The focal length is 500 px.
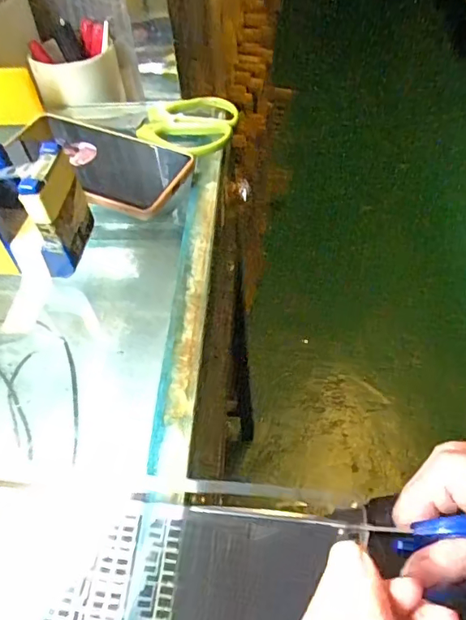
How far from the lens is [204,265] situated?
0.35 metres

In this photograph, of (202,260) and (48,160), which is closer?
(48,160)

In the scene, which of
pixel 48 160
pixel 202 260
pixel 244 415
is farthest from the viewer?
pixel 244 415

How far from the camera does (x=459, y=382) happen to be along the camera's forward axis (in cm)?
106.0

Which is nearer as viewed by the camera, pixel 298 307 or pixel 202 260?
pixel 202 260

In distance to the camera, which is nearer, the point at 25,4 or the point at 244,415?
the point at 25,4

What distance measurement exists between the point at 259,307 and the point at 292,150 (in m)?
0.36

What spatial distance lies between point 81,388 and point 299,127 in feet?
2.86

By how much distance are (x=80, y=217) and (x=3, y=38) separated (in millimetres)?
344

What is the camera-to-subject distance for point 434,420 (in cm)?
104.2

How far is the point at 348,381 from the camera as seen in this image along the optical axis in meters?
1.12

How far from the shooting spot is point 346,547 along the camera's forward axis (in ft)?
0.69

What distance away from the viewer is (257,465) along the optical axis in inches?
39.39

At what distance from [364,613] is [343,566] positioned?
0.02 metres

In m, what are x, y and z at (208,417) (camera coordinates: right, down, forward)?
(-0.049, 0.213, 0.986)

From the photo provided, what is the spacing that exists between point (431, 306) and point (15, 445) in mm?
995

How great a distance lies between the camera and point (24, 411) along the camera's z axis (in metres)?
0.47

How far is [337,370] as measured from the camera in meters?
1.14

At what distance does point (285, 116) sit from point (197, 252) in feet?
2.71

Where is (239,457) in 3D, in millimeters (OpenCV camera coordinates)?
(14, 297, 1003)

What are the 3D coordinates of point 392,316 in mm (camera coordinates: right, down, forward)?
(383, 17, 1200)

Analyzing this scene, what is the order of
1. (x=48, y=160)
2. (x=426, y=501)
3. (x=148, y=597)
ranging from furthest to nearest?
(x=48, y=160) → (x=426, y=501) → (x=148, y=597)

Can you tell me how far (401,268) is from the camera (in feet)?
3.90
